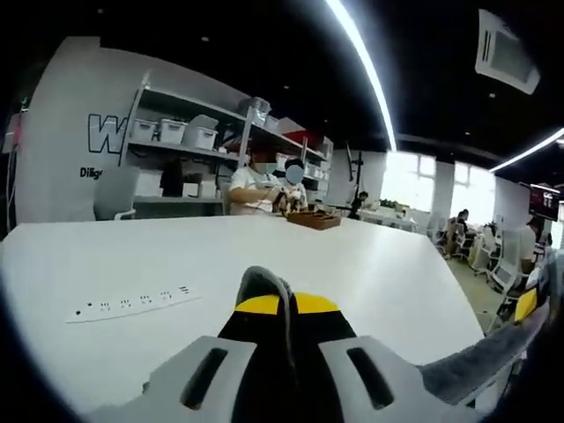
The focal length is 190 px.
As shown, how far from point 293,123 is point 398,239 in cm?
391.9

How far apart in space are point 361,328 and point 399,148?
237.06 inches

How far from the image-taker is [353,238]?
946 mm

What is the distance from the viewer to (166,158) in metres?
2.026

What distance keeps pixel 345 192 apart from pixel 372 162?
1.349 metres

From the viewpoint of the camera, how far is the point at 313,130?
15.674ft

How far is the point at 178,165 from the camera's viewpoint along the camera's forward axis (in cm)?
198.2

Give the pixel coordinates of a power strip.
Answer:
[132,302]

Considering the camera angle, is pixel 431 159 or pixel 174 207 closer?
pixel 174 207

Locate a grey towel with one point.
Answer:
(480,361)

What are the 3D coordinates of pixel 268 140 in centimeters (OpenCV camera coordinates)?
(-30.1, -124.6, 311.3)

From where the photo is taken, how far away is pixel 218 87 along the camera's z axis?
7.817ft

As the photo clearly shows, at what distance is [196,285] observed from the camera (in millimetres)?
319

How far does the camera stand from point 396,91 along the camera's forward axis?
2288 mm

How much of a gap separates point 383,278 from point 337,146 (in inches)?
226.52

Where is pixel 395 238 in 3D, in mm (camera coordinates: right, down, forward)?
(740, 182, 1094)

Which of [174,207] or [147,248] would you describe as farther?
[174,207]

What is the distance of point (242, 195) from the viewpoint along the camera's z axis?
4.166ft

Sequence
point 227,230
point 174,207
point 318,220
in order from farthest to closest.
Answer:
point 174,207 > point 318,220 > point 227,230
